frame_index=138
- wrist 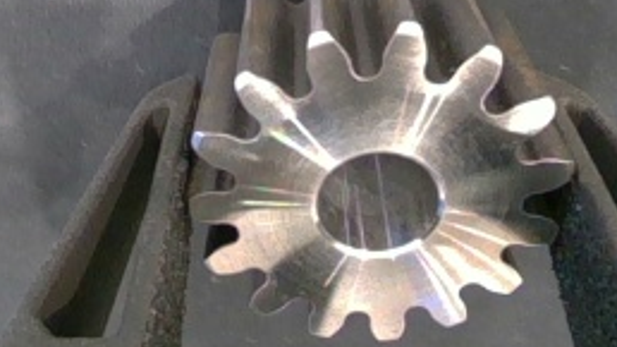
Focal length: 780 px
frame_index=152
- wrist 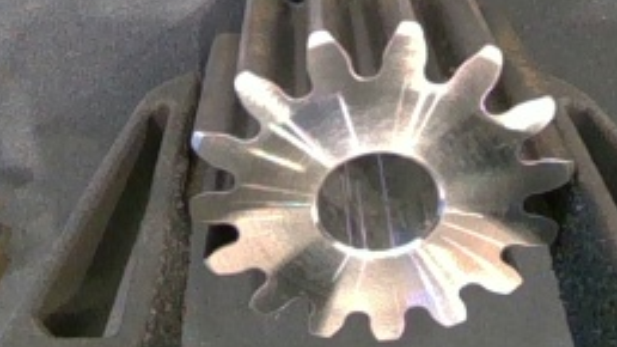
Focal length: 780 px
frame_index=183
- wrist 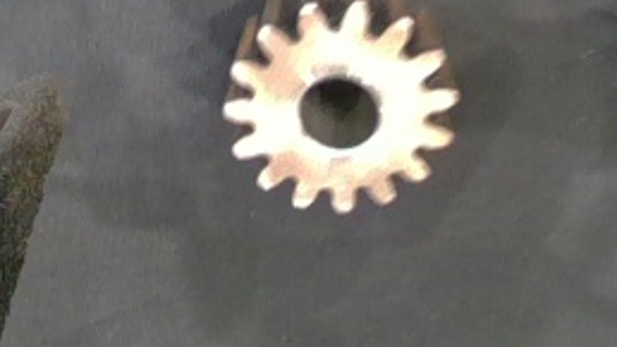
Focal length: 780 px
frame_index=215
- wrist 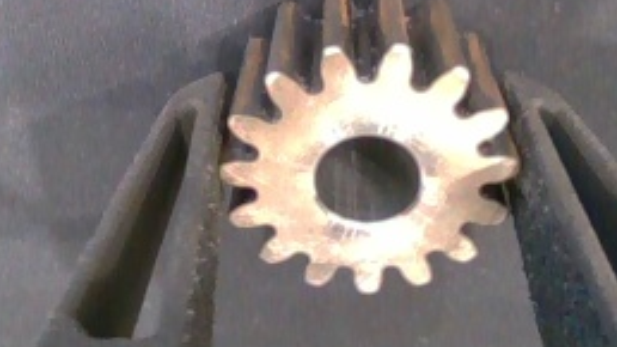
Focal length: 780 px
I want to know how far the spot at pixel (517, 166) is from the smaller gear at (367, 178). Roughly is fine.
22 millimeters
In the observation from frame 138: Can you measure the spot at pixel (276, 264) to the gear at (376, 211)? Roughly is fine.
16 millimeters
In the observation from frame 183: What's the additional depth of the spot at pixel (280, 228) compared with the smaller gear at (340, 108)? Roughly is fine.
38 millimeters
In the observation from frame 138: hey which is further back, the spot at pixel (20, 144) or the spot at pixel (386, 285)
The spot at pixel (20, 144)
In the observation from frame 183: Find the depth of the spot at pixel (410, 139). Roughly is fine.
141 millimeters
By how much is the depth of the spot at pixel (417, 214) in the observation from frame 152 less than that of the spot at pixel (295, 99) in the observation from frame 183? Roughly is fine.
31 millimeters
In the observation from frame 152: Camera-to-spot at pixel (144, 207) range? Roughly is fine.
97 millimeters
